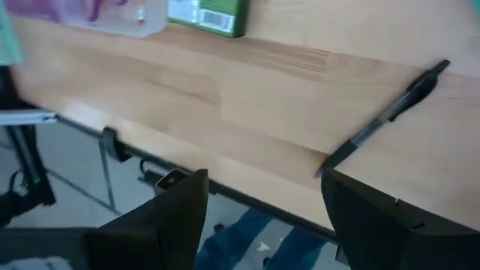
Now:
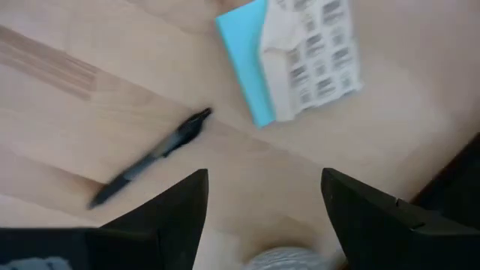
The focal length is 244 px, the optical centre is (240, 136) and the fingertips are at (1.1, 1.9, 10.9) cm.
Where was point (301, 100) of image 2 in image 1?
out of view
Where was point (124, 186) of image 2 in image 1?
[351, 154]
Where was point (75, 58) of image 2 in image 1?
[311, 48]
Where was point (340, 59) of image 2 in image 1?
out of view
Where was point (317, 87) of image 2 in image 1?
out of view
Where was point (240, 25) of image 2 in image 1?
out of view
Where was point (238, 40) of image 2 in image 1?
out of view
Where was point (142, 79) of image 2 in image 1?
[368, 51]
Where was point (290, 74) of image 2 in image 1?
out of view
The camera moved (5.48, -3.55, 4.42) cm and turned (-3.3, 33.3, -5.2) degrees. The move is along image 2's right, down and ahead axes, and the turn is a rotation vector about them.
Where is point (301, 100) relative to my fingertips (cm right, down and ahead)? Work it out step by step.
In image 1: out of view, so can't triangulate
Depth ≈ 16.6 cm
Right of the camera = (x − centre x) × depth / focal length = (301 − 240) × 16.6 / 244 = 4.2 cm
Down from the camera = (y − centre y) × depth / focal length = (100 − 136) × 16.6 / 244 = -2.4 cm
Offset = (right, down, depth) − fingertips = (4.2, -2.4, 16.6) − (1.1, 1.9, 10.9) = (3.1, -4.3, 5.7) cm
Between the fingers? no
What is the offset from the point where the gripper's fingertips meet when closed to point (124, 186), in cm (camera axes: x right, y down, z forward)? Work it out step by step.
In image 1: (351, 154)
Lens distortion: small
Corrected for the turn = (351, 154) rotated by (3.3, -33.3, 5.2) degrees = (201, 142)
Parallax in x = 201 − 124 = 77 px
Pixels from centre = 201 − 240 = -39 px
Depth = (focal length × move right − pixels from centre × move ahead) / parallax = (244 × 5.48 − (-39) × 4.42) / 77 = (1337.12 − (-172.38)) / 77 = 1509.5 / 77 = 19.6 cm
Right of the camera = (x − centre x) × depth / focal length = (124 − 240) × 19.6 / 244 = -9.3 cm
Down from the camera = (y − centre y) × depth / focal length = (186 − 136) × 19.6 / 244 = 4.0 cm
Offset = (right, down, depth) − fingertips = (-9.3, 4.0, 19.6) − (1.1, 1.9, 10.9) = (-10.4, 2.1, 8.7) cm
Between the fingers? no
